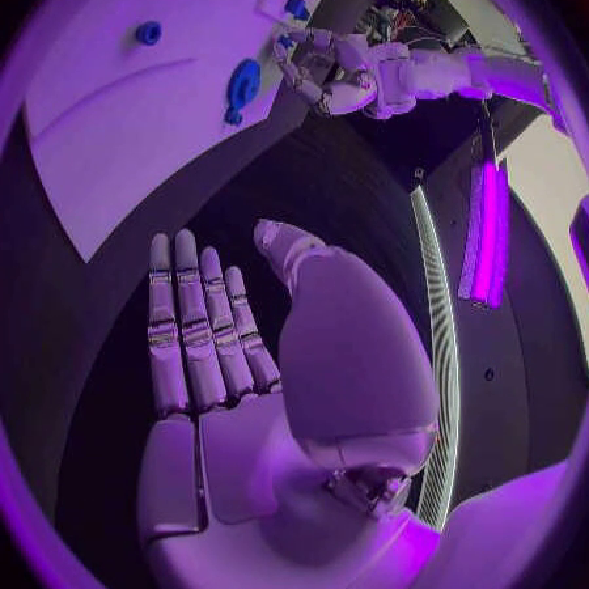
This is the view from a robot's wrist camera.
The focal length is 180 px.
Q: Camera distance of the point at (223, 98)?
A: roughly 15.7 cm
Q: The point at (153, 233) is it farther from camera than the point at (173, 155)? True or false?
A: true
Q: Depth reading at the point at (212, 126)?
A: roughly 17.8 cm
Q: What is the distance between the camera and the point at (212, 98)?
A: roughly 14.2 cm
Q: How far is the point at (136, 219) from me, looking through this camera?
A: roughly 15.0 cm
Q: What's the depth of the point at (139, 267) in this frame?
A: roughly 19.6 cm
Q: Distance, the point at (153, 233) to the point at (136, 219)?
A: roughly 5.1 cm
